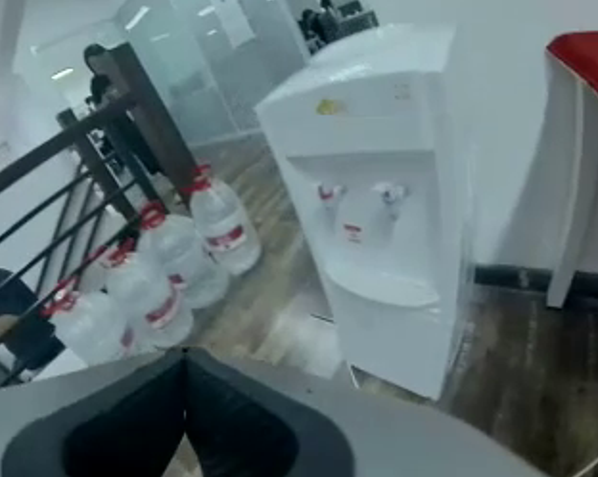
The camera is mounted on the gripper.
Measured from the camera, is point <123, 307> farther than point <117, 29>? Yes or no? no
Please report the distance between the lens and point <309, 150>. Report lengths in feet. about 1.5 ft
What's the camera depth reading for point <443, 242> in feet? about 1.5 ft
